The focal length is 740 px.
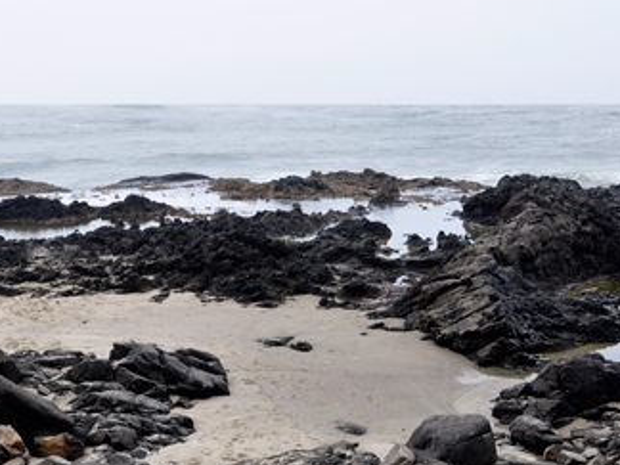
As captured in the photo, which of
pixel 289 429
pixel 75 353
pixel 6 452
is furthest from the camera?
pixel 75 353

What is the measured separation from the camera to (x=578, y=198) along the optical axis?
2048 cm

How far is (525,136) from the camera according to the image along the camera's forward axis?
69.5 m

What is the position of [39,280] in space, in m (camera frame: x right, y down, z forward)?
(-6.64, 1.17, 17.60)

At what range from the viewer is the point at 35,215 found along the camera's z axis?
2965 cm

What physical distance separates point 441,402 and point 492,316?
311 centimetres

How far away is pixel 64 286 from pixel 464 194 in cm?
2313

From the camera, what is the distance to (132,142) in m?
71.3

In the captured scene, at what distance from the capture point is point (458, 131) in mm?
78379

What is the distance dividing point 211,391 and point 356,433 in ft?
7.28

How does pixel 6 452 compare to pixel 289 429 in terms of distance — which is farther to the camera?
pixel 289 429

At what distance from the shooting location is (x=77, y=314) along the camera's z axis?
48.8 feet

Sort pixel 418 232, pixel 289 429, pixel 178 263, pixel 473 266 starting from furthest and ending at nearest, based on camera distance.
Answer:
1. pixel 418 232
2. pixel 178 263
3. pixel 473 266
4. pixel 289 429

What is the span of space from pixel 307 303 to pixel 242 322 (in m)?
2.13

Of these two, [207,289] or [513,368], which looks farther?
[207,289]

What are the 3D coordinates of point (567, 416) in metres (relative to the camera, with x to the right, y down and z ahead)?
(3.25, 2.35, 9.81)

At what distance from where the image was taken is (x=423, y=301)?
15016mm

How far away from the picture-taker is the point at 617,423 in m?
9.37

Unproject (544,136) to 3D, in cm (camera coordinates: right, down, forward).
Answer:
(2054, -840, 6902)

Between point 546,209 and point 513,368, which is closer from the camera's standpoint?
point 513,368

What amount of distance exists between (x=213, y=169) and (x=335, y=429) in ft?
144

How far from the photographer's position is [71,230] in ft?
89.5

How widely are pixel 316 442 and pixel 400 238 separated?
664 inches
